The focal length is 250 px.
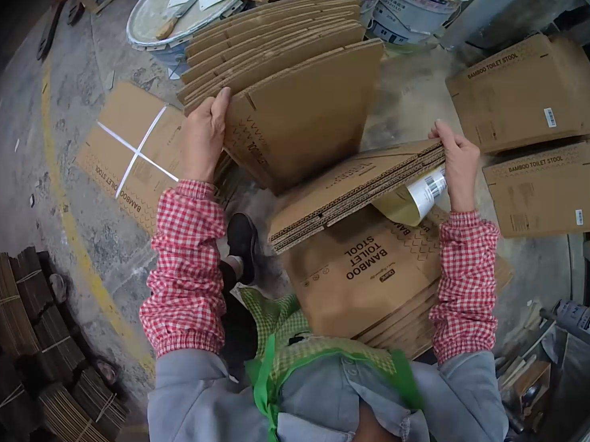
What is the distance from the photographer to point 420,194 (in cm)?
33.8

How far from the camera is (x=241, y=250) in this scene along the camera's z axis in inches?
29.60

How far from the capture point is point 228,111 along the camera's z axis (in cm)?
33.5

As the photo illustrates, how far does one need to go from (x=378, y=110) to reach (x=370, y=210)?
16.47 inches

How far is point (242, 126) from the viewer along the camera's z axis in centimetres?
39.0

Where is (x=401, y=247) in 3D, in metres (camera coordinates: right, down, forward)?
(0.224, 0.055, 0.484)

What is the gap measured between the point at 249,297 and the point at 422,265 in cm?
38.5

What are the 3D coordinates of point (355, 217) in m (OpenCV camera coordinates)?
(0.153, -0.009, 0.608)

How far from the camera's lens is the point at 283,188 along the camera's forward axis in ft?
2.536

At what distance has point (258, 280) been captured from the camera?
0.805m

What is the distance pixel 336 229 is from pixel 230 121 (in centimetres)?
37.2

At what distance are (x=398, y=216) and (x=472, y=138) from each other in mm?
580

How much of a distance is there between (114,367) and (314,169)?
52.81 inches

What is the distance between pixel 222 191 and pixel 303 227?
516 mm

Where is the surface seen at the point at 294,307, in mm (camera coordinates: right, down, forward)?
(-2, 216, 588)

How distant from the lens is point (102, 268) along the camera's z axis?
0.850 metres

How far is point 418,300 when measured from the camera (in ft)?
1.309

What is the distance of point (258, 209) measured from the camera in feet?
2.646
